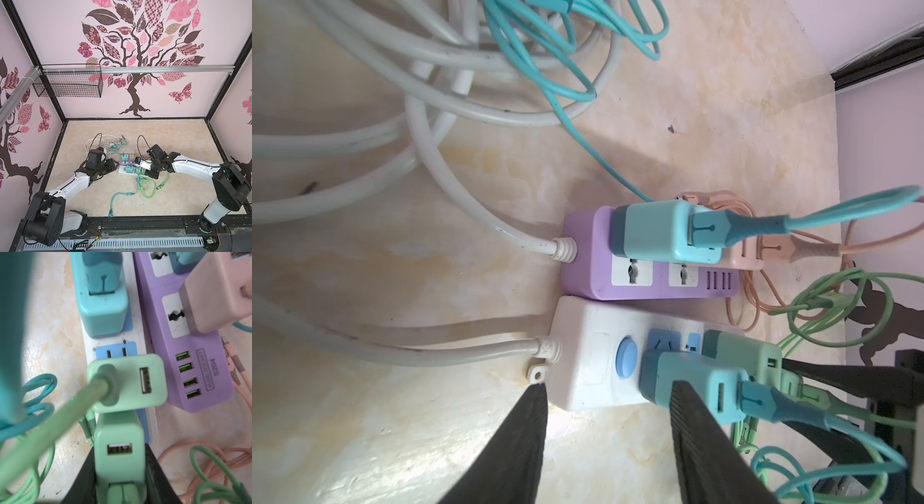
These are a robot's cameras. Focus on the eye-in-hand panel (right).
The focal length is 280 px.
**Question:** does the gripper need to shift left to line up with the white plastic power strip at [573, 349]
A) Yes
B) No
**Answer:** A

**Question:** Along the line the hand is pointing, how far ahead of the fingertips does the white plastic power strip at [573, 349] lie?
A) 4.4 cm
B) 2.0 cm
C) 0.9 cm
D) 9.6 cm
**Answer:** A

